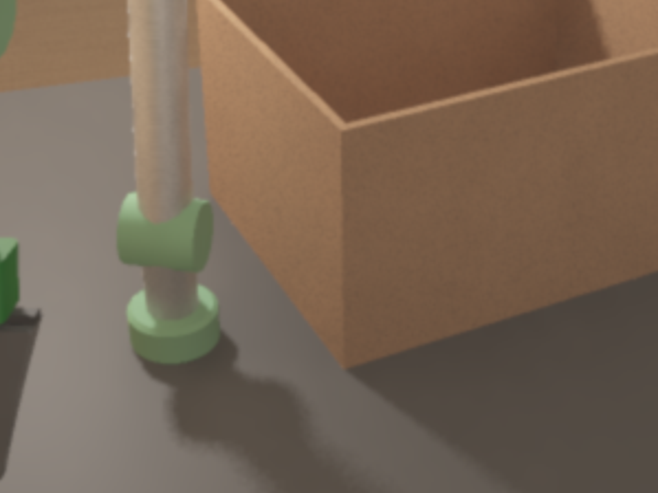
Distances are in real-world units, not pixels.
Euclidean pixel (x=141, y=218)–pixel (x=648, y=227):
44 cm
pixel (x=441, y=337) distance from lens:
110 cm
pixel (x=388, y=302) range from camera:
105 cm
viewer distance to pixel (x=575, y=170):
107 cm
pixel (x=141, y=218) camera range:
102 cm
pixel (x=648, y=227) camera distance:
114 cm
Euclidean pixel (x=174, y=287)–pixel (x=179, y=183):
9 cm
depth to pixel (x=179, y=183):
100 cm
